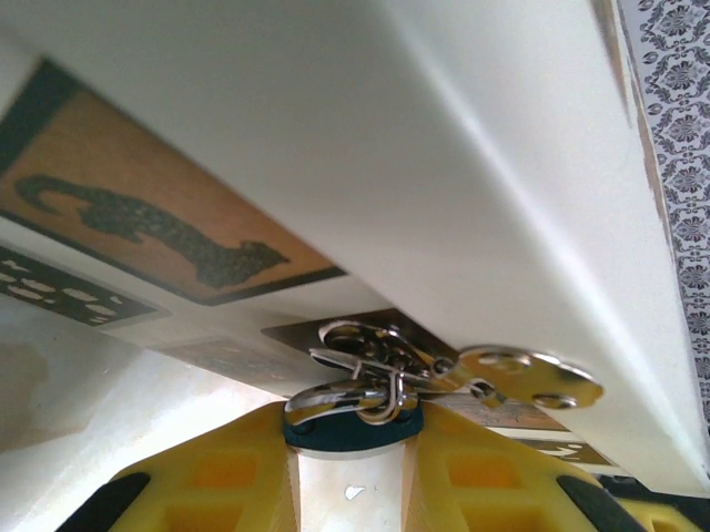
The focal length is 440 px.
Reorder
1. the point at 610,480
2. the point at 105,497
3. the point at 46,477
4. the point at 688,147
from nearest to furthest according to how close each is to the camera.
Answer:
the point at 105,497 < the point at 46,477 < the point at 610,480 < the point at 688,147

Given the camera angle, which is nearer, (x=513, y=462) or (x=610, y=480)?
(x=513, y=462)

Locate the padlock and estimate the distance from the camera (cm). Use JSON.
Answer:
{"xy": [356, 433], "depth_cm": 7.6}

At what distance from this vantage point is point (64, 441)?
0.099 meters

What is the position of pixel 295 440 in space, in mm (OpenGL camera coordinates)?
(-9, -29, -73)

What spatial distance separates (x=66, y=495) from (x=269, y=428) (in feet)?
0.194

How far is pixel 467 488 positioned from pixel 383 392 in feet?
0.063

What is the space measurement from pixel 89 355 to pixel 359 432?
0.070m

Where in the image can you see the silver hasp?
[521,379]

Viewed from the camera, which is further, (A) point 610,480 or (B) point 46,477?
(A) point 610,480

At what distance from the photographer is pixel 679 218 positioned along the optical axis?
525mm

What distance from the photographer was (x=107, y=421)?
10.6cm

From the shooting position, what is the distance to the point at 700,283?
525 mm

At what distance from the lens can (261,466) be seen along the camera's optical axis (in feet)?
0.222

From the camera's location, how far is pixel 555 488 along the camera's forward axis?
0.060 m

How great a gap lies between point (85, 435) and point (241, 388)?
0.043 meters

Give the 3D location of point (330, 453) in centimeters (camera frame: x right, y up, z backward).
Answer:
(-0.3, -3.1, -7.4)

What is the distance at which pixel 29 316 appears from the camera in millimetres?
95

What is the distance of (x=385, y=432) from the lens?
7.6 cm
